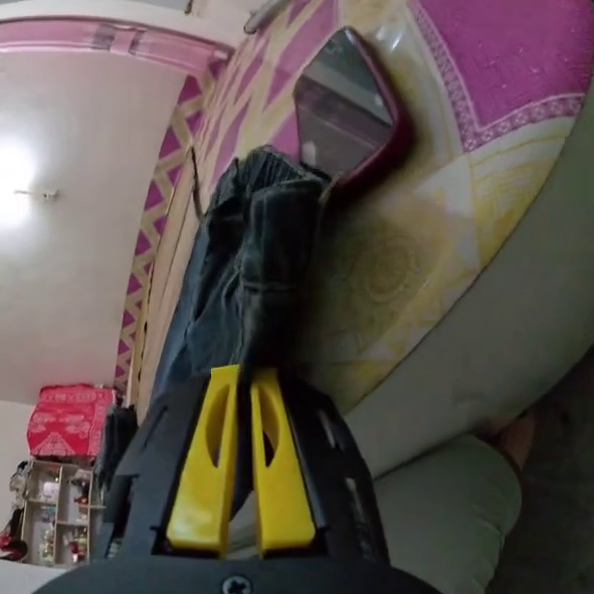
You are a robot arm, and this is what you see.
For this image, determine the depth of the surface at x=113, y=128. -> About 152 centimetres
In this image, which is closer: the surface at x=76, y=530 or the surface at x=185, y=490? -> The surface at x=185, y=490
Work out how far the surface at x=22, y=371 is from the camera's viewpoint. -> About 212 centimetres
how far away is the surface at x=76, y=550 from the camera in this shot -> About 141 centimetres
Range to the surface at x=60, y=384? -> About 248 centimetres
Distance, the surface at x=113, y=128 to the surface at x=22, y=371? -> About 277 centimetres
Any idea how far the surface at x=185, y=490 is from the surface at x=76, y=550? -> About 343 centimetres
